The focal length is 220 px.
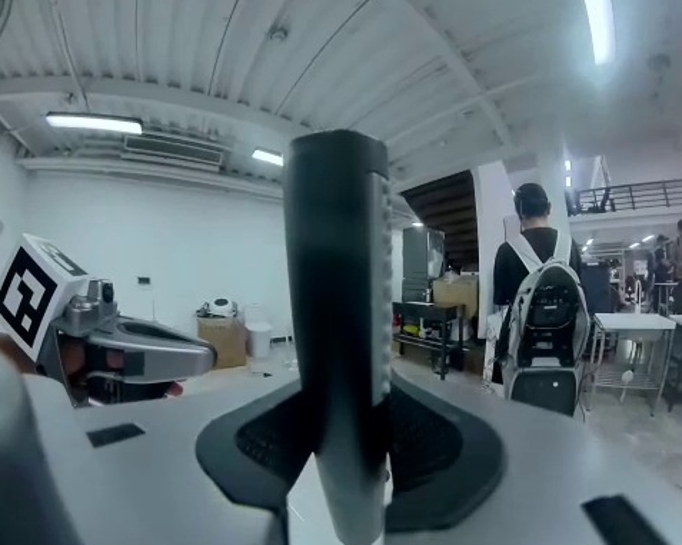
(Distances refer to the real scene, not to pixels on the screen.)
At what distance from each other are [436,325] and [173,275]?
156.97 inches

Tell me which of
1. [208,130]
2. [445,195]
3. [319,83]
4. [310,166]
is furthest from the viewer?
[445,195]

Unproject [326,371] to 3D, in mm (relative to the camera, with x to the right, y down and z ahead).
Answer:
(-5, 34, 70)

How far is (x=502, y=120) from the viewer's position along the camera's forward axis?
5.266 ft

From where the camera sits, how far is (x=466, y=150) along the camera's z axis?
226.5 cm

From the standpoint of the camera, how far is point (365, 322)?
68 mm

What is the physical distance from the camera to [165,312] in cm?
278.0

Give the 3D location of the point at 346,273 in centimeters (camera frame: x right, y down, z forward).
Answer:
(0.2, 0.0, 6.4)

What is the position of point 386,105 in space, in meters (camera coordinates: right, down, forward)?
(0.446, -1.721, 1.834)

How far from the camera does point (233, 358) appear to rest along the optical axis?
2.57 metres

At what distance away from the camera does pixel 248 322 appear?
127.88 inches

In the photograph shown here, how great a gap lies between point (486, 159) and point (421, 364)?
9.379 ft

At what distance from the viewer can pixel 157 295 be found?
8.984 ft

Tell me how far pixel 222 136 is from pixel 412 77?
234.8cm

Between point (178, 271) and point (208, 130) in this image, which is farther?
point (178, 271)

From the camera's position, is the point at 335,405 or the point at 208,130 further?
the point at 208,130

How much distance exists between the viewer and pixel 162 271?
278.5cm

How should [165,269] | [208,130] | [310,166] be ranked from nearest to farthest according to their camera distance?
[310,166], [208,130], [165,269]

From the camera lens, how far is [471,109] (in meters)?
1.69

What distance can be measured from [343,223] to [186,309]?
3.81 meters

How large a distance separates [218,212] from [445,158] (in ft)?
11.65

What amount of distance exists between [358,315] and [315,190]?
4.0 cm

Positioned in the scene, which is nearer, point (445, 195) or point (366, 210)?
point (366, 210)
